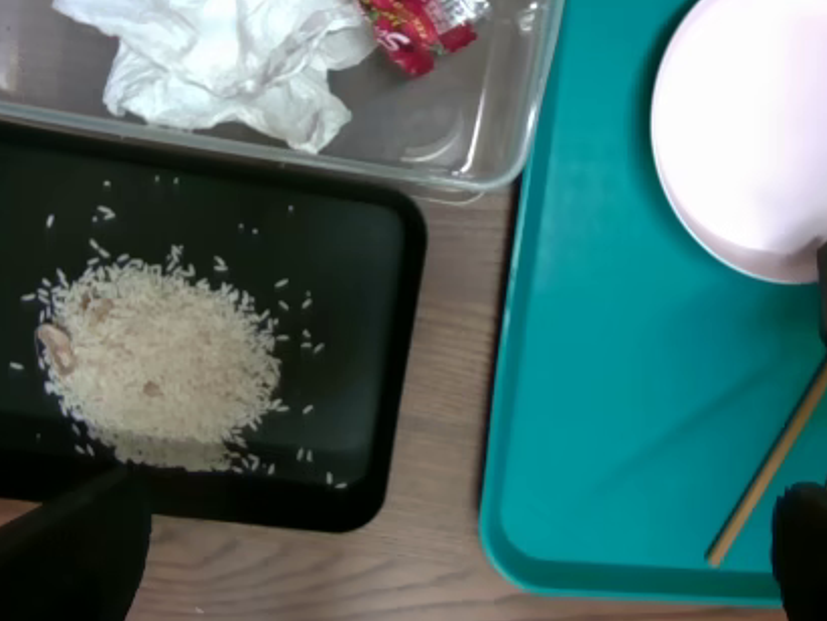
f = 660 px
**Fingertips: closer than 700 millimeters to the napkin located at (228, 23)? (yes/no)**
Yes.

